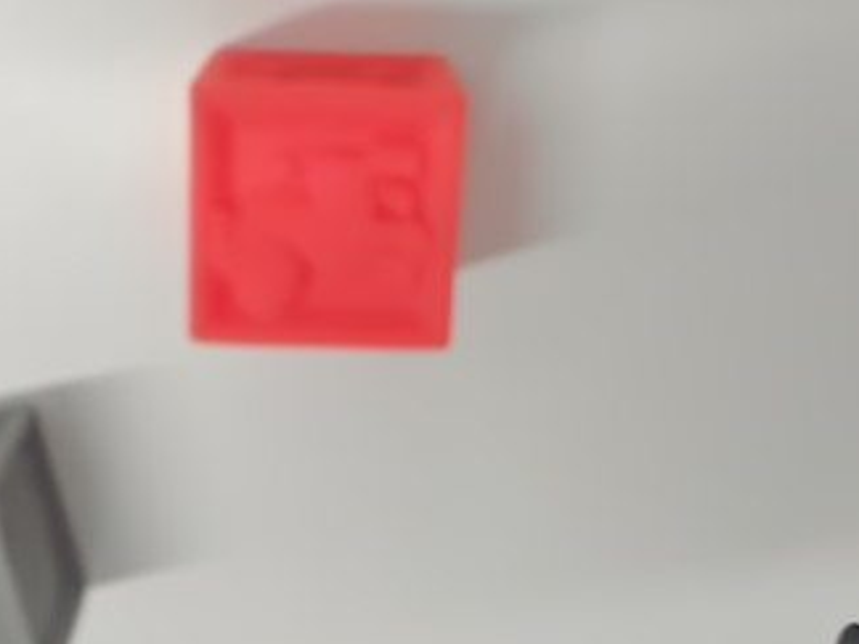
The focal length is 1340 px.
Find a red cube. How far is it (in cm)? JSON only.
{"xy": [324, 155], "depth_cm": 26.5}
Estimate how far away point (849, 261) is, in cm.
32.1
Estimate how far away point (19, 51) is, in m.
0.309
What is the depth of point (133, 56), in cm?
30.9
